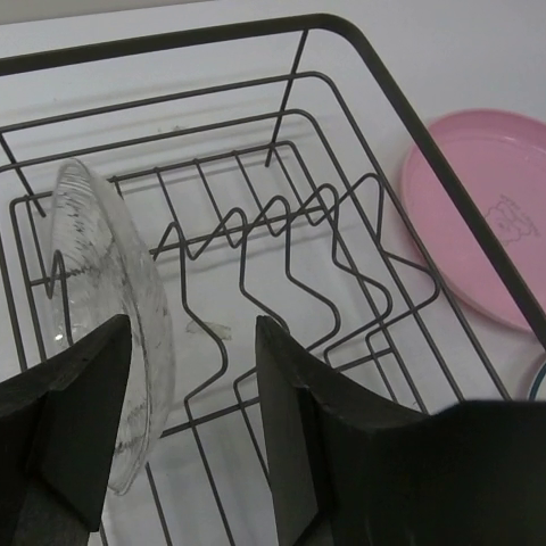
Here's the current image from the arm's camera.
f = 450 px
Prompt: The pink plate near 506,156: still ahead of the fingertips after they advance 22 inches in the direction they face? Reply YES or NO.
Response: NO.

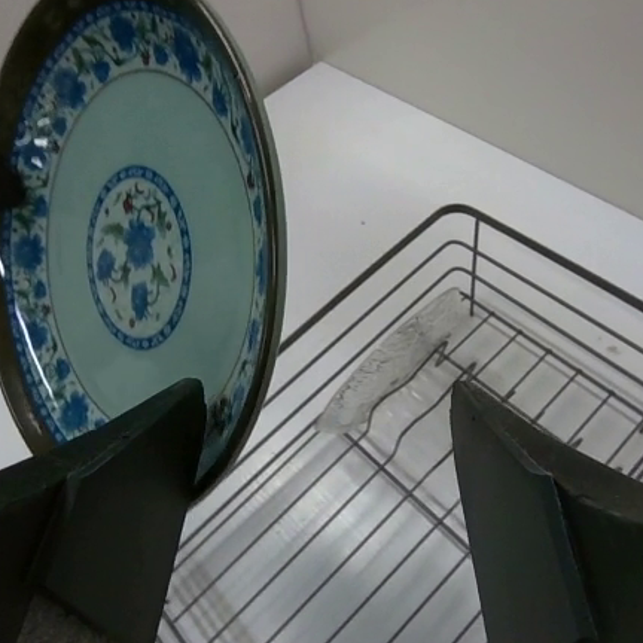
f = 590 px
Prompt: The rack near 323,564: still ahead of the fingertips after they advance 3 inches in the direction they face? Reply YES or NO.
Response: NO.

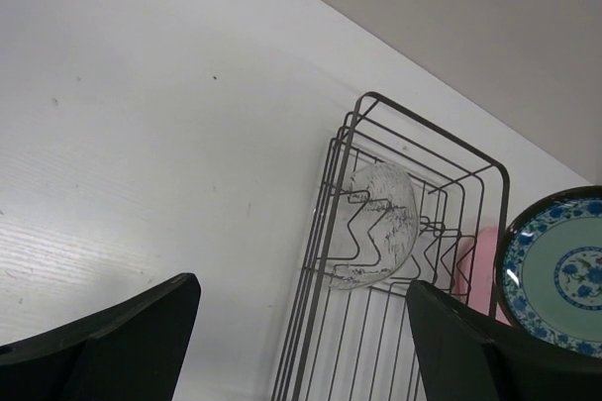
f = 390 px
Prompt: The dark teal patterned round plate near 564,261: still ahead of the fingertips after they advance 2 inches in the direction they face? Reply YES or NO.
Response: YES.

